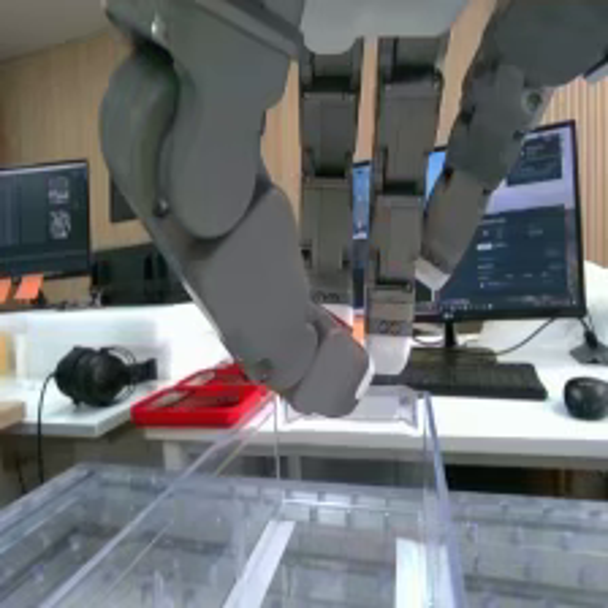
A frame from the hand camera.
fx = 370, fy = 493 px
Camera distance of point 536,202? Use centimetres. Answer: Its depth is about 81.3 cm.
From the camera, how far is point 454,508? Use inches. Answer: Looks like 9.6 in.
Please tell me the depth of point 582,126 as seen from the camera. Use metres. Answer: Roughly 2.042 m.
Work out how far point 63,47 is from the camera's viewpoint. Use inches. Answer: It's 131.9 in away.
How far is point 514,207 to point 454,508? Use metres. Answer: Somewhere around 0.740 m.
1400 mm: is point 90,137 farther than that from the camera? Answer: yes
